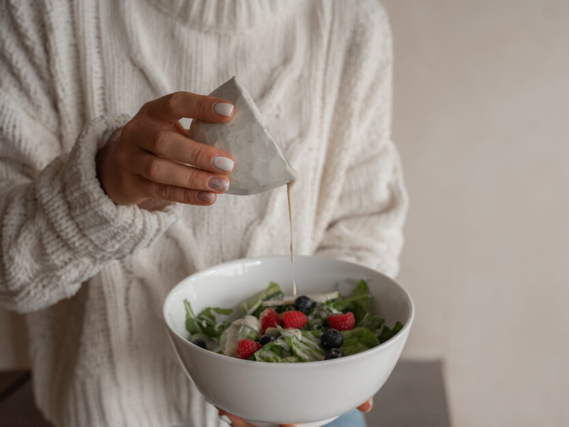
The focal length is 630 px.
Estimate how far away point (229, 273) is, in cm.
65.4
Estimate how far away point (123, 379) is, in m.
0.742
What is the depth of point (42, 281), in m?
0.616
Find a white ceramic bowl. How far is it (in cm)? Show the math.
Pixel: (284, 379)
Opposite edges: (169, 333), (402, 348)
Size in the image = √((402 - 169)² + (348 - 333)²) = 233 px
True size ≈ 19.6 cm
Depth = focal length × true size / size in the image = 630 × 19.6 / 233 = 53.0 cm
